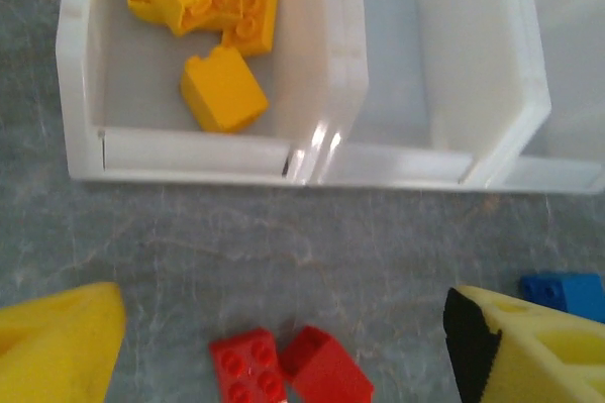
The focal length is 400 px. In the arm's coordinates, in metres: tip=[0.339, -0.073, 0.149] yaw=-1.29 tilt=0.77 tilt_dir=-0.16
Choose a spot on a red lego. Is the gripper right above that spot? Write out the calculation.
Red lego: pixel (246, 367)
Going straight down, the gripper lands at: (191, 279)
Offset right in the picture ≈ 0.026 m
Offset up in the picture ≈ -0.042 m
Picture right, in the arm's axes = (cos(yaw), sin(yaw)) = (cos(-1.29), sin(-1.29)) = (0.277, -0.961)
Picture up, in the arm's axes = (-sin(yaw), cos(yaw)) = (0.961, 0.277)
Move = offset right * picture right + offset up * picture up = 0.026 * (0.277, -0.961) + (-0.042) * (0.961, 0.277) = (-0.033, -0.037) m
Target = tip + move = (0.339, -0.073) + (-0.033, -0.037) = (0.306, -0.110) m
Length of the move = sqrt((-0.033)^2 + (-0.037)^2) = 0.050 m
Lined up (within 0.02 m)? 0.050 >= 0.02, so no
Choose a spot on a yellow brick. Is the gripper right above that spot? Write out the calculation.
Yellow brick: pixel (224, 97)
Going straight down, the gripper lands at: (191, 279)
Offset right in the picture ≈ 0.008 m
Offset up in the picture ≈ 0.094 m
Picture right, in the arm's axes = (cos(yaw), sin(yaw)) = (cos(-1.29), sin(-1.29)) = (0.277, -0.961)
Picture up, in the arm's axes = (-sin(yaw), cos(yaw)) = (0.961, 0.277)
Move = offset right * picture right + offset up * picture up = 0.008 * (0.277, -0.961) + 0.094 * (0.961, 0.277) = (0.093, 0.018) m
Target = tip + move = (0.339, -0.073) + (0.093, 0.018) = (0.432, -0.055) m
Length of the move = sqrt(0.093^2 + 0.018^2) = 0.095 m
Lined up (within 0.02 m)? 0.095 >= 0.02, so no
